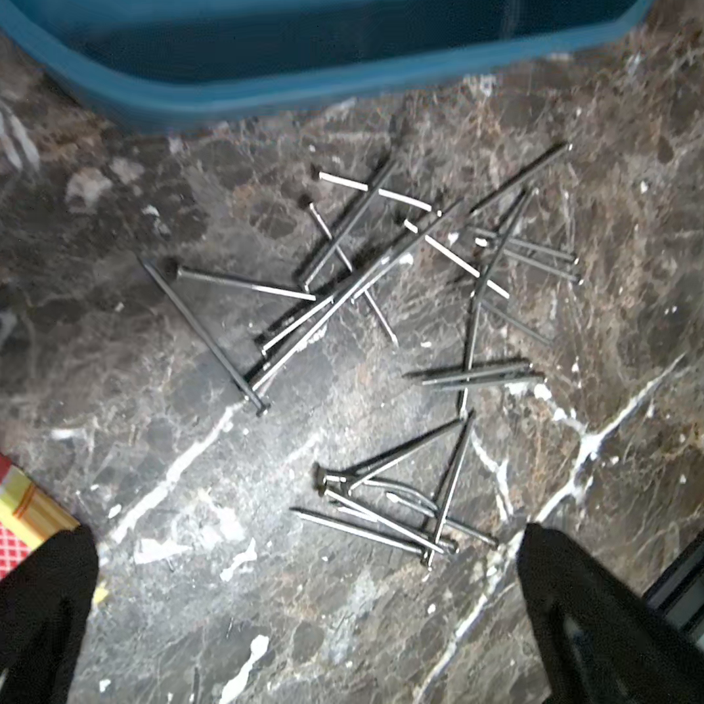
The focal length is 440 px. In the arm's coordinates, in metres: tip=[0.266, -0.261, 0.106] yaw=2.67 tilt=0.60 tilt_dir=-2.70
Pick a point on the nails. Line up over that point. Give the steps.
Nails: pixel (374, 271)
Where the gripper would land: (222, 431)
Offset right in the image ≈ 0.068 m
Offset up in the image ≈ 0.062 m
Image right, in the arm's axes = (cos(yaw), sin(yaw)) = (cos(2.67), sin(2.67)) = (-0.891, 0.454)
Image up, in the arm's axes = (-sin(yaw), cos(yaw)) = (-0.454, -0.891)
Move = offset right * image right + offset up * image up = 0.068 * (-0.891, 0.454) + 0.062 * (-0.454, -0.891) = (-0.089, -0.024) m
New position = tip + move = (0.266, -0.261) + (-0.089, -0.024) = (0.177, -0.285) m
Length of the move = sqrt((-0.089)^2 + (-0.024)^2) = 0.092 m
Lined up before moving (within 0.02 m)? 0.092 >= 0.02, so no
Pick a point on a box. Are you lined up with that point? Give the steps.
Box: pixel (305, 86)
Where the gripper would land: (222, 431)
Offset right in the image ≈ 0.008 m
Offset up in the image ≈ 0.103 m
Image right, in the arm's axes = (cos(yaw), sin(yaw)) = (cos(2.67), sin(2.67)) = (-0.891, 0.454)
Image up, in the arm's axes = (-sin(yaw), cos(yaw)) = (-0.454, -0.891)
Move = offset right * image right + offset up * image up = 0.008 * (-0.891, 0.454) + 0.103 * (-0.454, -0.891) = (-0.054, -0.088) m
New position = tip + move = (0.266, -0.261) + (-0.054, -0.088) = (0.212, -0.349) m
Length of the move = sqrt((-0.054)^2 + (-0.088)^2) = 0.103 m
Lined up (within 0.02 m)? 0.103 >= 0.02, so no
